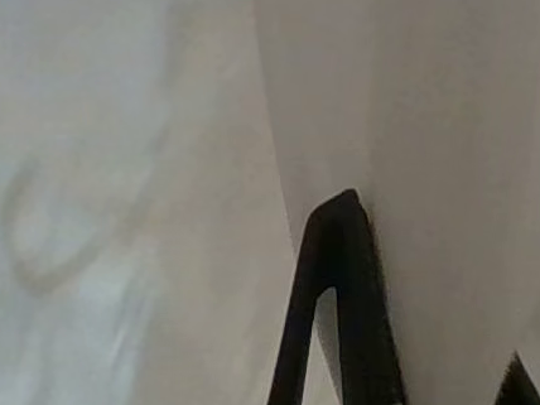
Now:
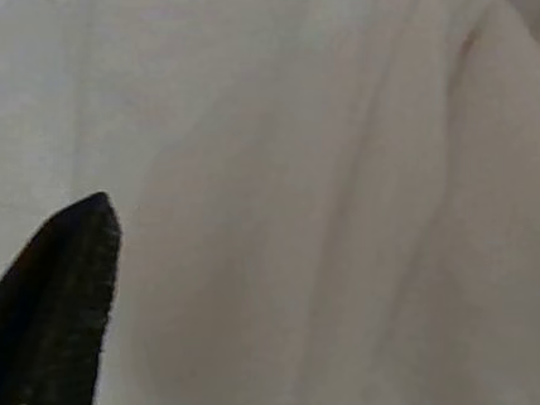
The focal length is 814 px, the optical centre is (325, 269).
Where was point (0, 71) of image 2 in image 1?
out of view
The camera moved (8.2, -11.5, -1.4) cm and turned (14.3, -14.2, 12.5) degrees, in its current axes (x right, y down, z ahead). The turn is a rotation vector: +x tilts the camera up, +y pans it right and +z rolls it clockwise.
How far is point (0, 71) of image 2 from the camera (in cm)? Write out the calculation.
In image 1: out of view, so can't triangulate
Estimated depth ≈ 28.4 cm
